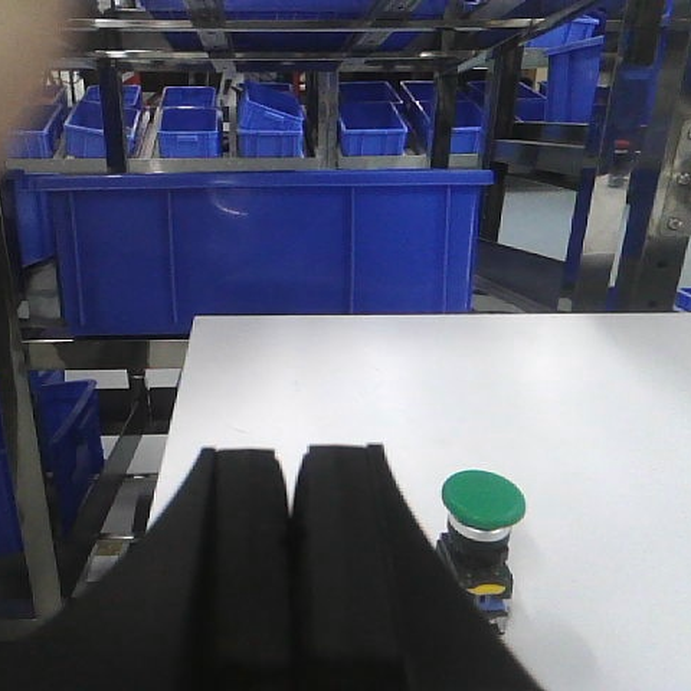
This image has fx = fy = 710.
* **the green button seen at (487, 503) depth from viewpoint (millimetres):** 325
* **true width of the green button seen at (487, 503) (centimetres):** 3.6
